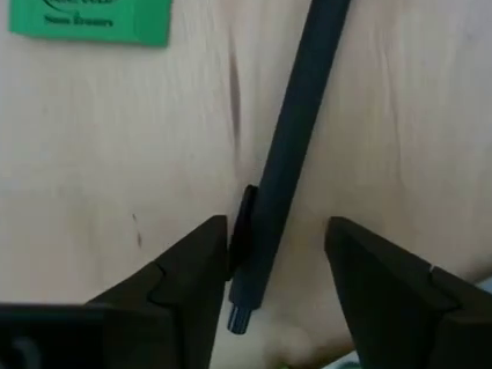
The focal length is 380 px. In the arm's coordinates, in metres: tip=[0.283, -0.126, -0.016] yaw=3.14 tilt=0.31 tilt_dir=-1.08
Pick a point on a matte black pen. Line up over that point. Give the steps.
Matte black pen: at (287, 142)
Spot straight below the gripper: (272, 234)
Gap right in the image ≈ 0.004 m
Gap up in the image ≈ 0.026 m
Image right, in the arm's axes = (cos(yaw), sin(yaw)) = (cos(3.14), sin(3.14)) = (-1.000, 0.002)
Image up, in the arm's axes = (-sin(yaw), cos(yaw)) = (-0.002, -1.000)
Move = gap right × image right + gap up × image up = 0.004 × (-1.000, 0.002) + 0.026 × (-0.002, -1.000) = (-0.004, -0.026) m
Goal = tip + move = (0.283, -0.126) + (-0.004, -0.026) = (0.279, -0.152) m
Distance to move = √((-0.004)² + (-0.026)²) = 0.026 m
Already lined up (within 0.02 m)? 0.026 ≥ 0.02, so no
